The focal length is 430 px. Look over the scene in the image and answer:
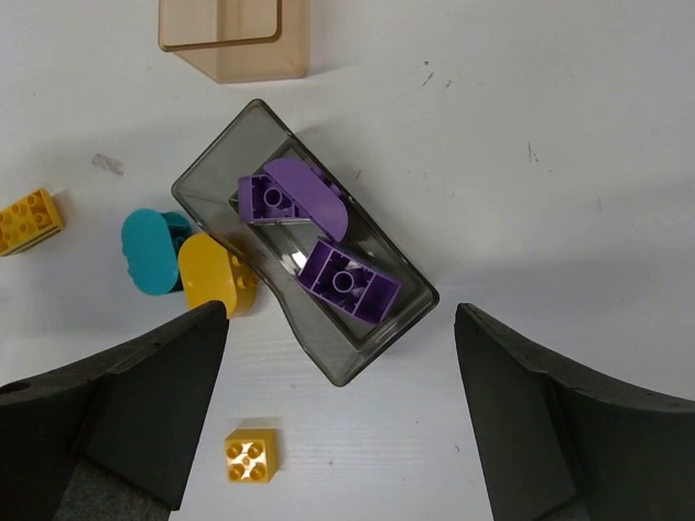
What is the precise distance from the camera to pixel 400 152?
0.985 feet

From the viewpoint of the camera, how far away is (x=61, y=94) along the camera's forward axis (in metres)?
0.35

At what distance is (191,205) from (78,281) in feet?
0.52

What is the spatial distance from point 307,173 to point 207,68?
11.3 cm

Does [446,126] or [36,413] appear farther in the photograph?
[446,126]

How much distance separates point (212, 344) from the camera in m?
0.14

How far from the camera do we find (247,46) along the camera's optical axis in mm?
255

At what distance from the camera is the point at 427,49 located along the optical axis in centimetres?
29.5

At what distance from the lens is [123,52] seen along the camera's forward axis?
34.2 cm

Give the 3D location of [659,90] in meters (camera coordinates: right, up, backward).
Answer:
(0.198, 0.107, -0.266)

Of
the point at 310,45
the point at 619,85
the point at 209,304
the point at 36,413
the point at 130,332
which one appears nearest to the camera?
the point at 36,413

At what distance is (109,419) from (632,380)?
0.992ft

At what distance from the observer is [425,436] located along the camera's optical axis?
0.30 metres

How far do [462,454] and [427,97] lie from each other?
0.813 ft

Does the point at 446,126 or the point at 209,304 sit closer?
the point at 209,304

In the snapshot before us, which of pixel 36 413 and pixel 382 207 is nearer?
pixel 36 413

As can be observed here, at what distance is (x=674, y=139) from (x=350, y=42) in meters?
0.22

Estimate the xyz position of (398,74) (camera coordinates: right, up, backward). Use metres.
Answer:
(0.035, 0.130, -0.299)

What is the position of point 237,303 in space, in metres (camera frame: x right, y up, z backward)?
(-0.075, -0.029, -0.298)

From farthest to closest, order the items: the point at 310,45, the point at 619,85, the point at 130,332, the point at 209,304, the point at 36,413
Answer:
the point at 130,332
the point at 310,45
the point at 619,85
the point at 209,304
the point at 36,413

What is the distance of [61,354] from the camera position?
1.181 ft

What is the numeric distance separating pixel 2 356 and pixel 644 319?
19.59 inches

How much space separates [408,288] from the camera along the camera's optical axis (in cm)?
30.0
